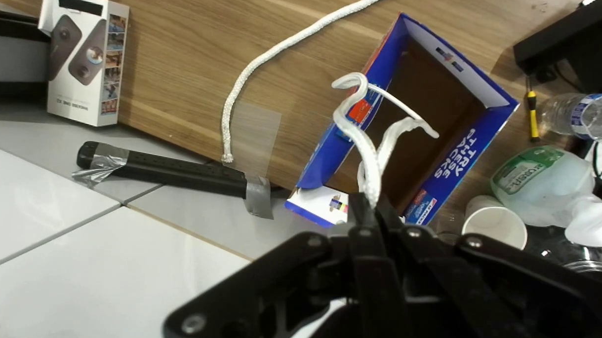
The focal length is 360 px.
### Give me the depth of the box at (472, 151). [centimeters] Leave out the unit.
42.8

